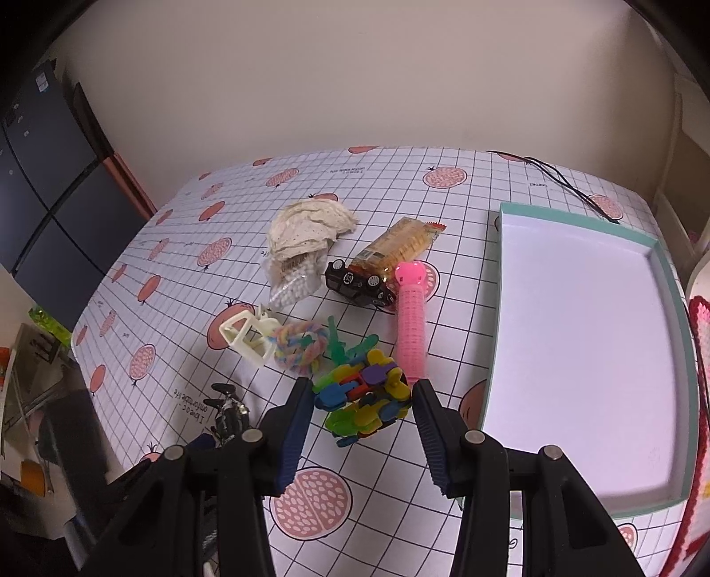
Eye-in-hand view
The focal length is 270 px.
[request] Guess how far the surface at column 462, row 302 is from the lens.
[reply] That's 23.5 cm.
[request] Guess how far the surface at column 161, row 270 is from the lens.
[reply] That's 42.8 cm.
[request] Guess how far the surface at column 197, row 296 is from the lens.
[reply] That's 34.2 cm.
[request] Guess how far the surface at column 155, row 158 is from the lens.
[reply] That's 85.2 cm.
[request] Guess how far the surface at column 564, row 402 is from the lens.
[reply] That's 15.9 cm.
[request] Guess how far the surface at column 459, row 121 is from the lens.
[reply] That's 40.5 cm.
